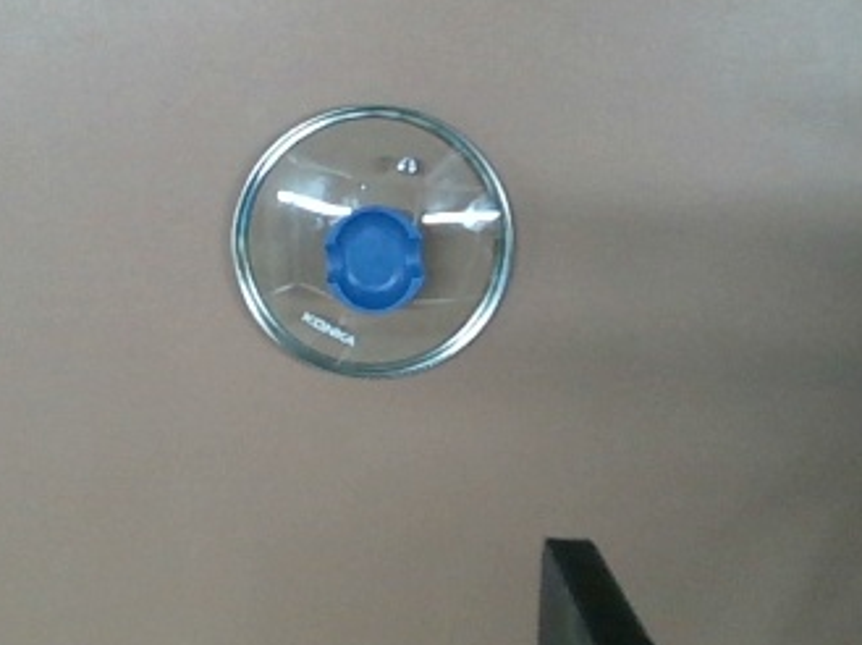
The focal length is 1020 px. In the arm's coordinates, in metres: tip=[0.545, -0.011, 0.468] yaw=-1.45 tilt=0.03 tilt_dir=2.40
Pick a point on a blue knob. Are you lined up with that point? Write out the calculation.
Blue knob: at (378, 268)
Going straight down, the gripper lands at: (307, 232)
Offset right in the picture ~ 0.041 m
Offset up in the picture ~ -0.013 m
Picture right, in the arm's axes = (cos(yaw), sin(yaw)) = (cos(-1.45), sin(-1.45)) = (0.121, -0.993)
Picture up, in the arm's axes = (-sin(yaw), cos(yaw)) = (0.993, 0.121)
Move = offset right * picture right + offset up * picture up = 0.041 * (0.121, -0.993) + (-0.013) * (0.993, 0.121) = (-0.008, -0.042) m
Goal = tip + move = (0.545, -0.011) + (-0.008, -0.042) = (0.537, -0.053) m
Length of the move = sqrt((-0.008)**2 + (-0.042)**2) = 0.043 m
Lined up (within 0.02 m)? 0.043 >= 0.02, so no
